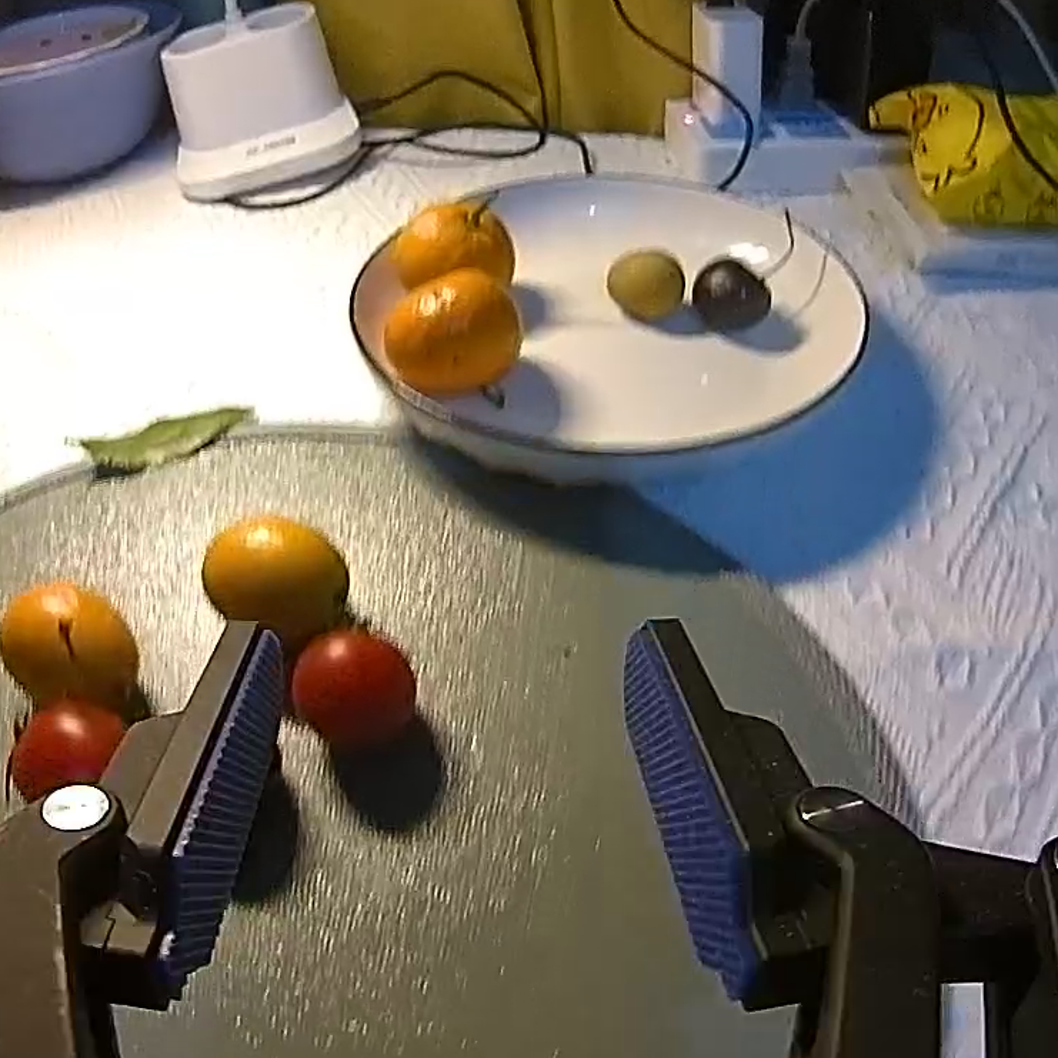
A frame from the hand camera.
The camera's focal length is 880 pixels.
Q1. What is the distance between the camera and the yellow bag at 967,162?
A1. 32.1 cm.

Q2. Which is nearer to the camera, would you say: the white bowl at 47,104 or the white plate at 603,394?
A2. The white plate.

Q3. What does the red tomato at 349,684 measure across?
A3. 2.8 cm.

